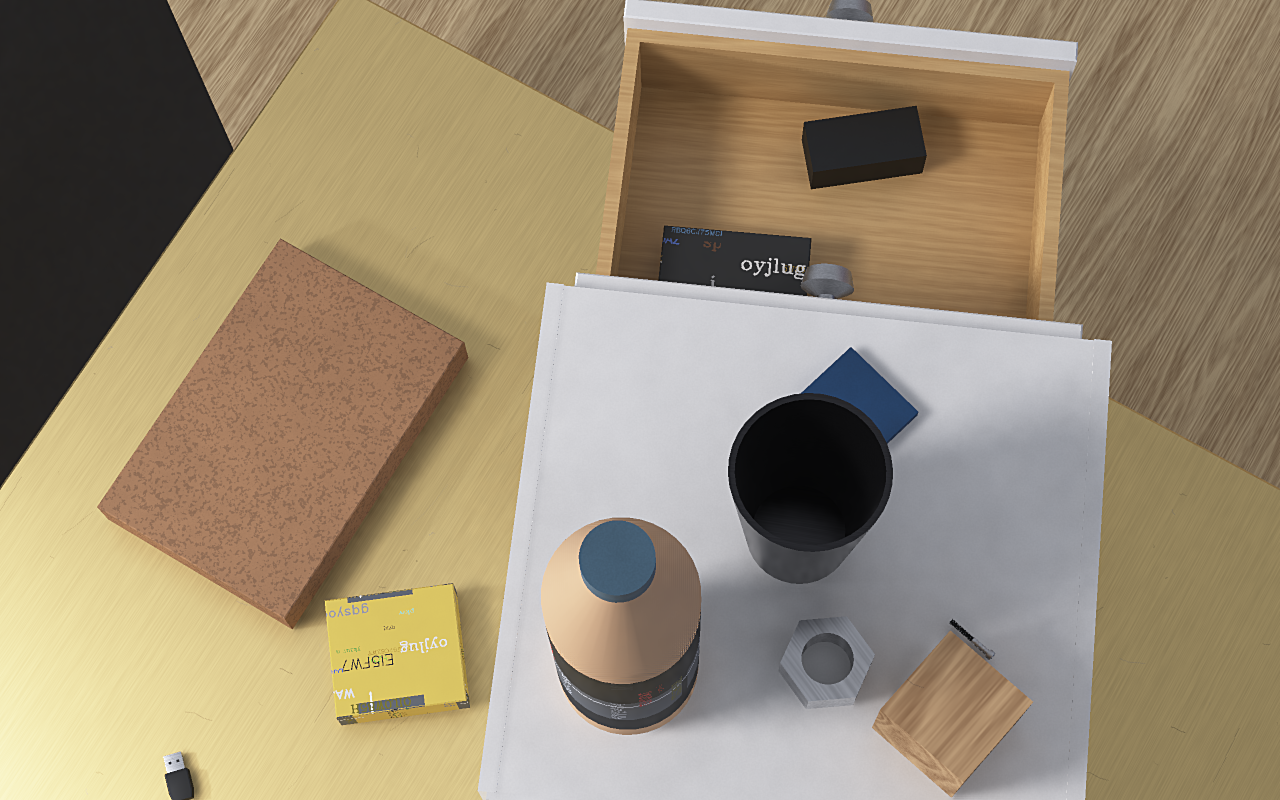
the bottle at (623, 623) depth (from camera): 0.9 metres.
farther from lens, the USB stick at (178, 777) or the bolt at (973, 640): The USB stick.
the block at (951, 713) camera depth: 1.1 metres.
